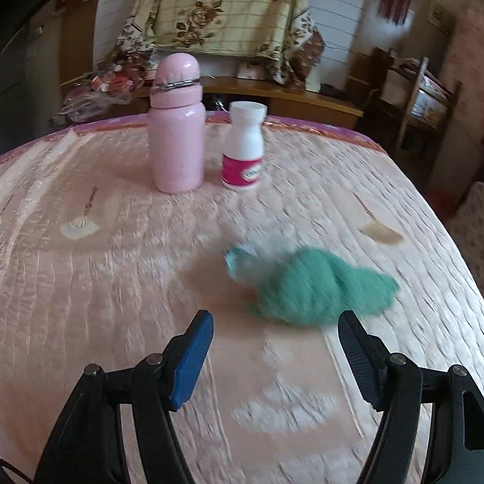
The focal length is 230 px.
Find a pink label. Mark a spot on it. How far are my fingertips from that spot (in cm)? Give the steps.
Where the fingertips would meet: pixel (273, 315), depth: about 13.1 cm
Pink label: pixel (241, 172), depth: about 25.6 cm
Ahead = object depth - fingertip depth = 25.6 - 13.1 = 12.5 cm
Right of the fingertips: about -3.8 cm
Down from the fingertips: about -13.4 cm
Straight-line distance = sqrt(ahead^2 + right^2 + down^2) = sqrt(12.5^2 + (-3.8)^2 + (-13.4)^2) = 18.7 cm
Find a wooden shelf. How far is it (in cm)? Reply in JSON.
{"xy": [420, 93], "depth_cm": 82.4}
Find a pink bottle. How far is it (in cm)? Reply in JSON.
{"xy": [178, 127], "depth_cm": 19.3}
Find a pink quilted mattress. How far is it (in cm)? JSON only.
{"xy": [88, 298], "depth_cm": 15.4}
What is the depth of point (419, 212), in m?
0.343
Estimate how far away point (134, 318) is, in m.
0.156
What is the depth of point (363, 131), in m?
1.325
